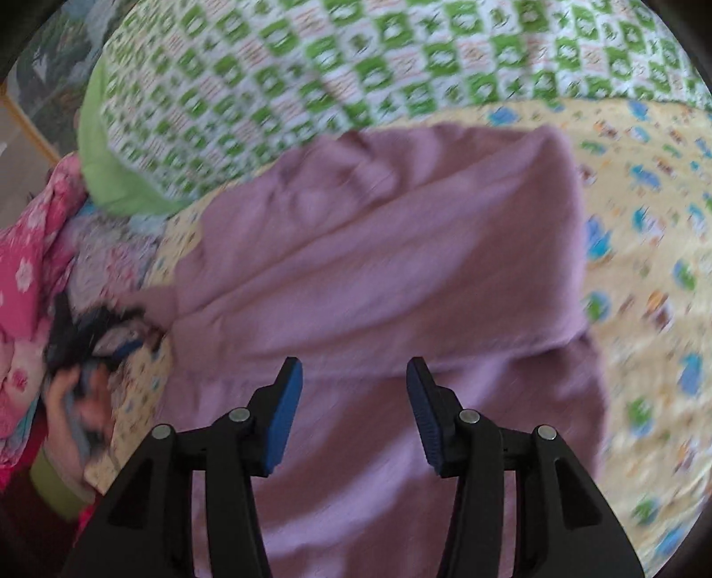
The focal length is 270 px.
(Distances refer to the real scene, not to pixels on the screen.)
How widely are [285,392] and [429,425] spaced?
0.166 ft

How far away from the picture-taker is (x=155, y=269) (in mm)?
463

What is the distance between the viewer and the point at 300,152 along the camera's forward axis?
30.5cm

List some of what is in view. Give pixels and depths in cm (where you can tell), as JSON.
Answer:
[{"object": "green-and-white checkered quilt", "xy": [356, 58], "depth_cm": 21.7}, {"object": "mauve knit sweater", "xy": [378, 267], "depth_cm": 22.4}, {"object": "yellow cartoon-print sheet", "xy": [659, 267]}]

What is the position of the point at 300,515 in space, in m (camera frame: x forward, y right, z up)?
(0.157, -0.040, -0.171)

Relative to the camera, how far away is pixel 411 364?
0.106 m

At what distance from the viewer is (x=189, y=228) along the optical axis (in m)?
0.426

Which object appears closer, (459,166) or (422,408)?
(422,408)

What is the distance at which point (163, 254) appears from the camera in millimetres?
463

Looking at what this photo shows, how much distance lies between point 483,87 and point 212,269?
379mm

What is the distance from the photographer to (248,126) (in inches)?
12.29

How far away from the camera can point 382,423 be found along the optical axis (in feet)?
0.566

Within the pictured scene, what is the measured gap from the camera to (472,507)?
1.62 inches

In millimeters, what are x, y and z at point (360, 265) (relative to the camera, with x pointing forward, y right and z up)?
(232, 6, 24)

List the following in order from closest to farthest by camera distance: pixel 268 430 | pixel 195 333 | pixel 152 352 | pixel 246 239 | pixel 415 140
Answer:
pixel 268 430 → pixel 415 140 → pixel 195 333 → pixel 246 239 → pixel 152 352

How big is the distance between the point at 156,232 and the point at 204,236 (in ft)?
1.180

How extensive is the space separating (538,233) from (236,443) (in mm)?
195

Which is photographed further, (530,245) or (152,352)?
(152,352)
